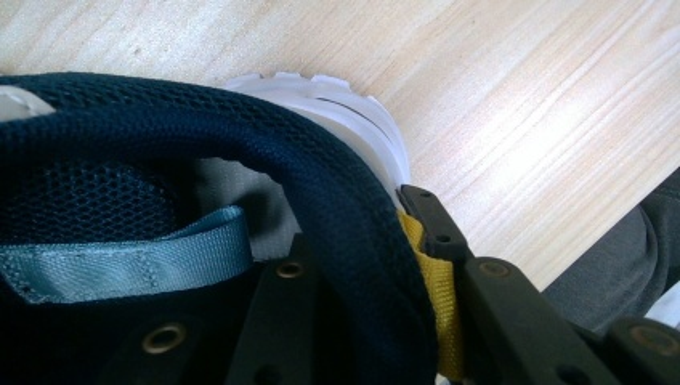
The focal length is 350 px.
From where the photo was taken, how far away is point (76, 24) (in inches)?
4.56

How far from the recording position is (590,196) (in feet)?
0.592

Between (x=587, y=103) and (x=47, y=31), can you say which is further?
(x=587, y=103)

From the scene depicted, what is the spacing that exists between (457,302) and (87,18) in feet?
0.470

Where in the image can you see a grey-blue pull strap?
(121,260)

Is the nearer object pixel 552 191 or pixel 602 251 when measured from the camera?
pixel 552 191

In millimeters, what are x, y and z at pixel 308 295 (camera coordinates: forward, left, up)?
(66, 6, -19)

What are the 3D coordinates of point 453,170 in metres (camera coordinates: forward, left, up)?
(0.161, -0.052, 0.010)

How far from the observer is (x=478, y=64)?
5.86 inches

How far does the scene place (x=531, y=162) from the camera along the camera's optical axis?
16.8 cm

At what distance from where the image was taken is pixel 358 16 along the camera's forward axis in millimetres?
134

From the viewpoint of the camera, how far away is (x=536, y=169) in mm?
169

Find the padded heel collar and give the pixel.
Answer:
(321, 175)

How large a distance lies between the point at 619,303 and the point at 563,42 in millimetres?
260

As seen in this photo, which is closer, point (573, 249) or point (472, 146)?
point (472, 146)

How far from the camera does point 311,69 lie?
136 mm

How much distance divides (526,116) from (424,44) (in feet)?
0.200

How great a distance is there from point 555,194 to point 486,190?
40mm

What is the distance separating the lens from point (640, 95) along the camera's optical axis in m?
0.170
